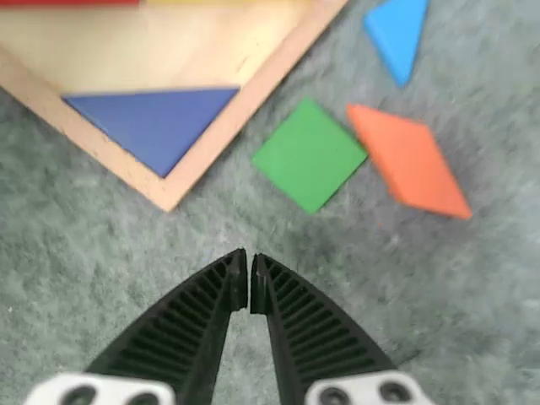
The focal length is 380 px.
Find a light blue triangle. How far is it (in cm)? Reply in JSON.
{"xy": [397, 29], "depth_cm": 16.1}
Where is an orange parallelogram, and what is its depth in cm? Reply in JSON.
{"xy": [409, 159], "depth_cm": 16.3}
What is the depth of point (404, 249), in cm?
17.9
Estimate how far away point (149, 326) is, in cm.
9.1
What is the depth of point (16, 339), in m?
0.158
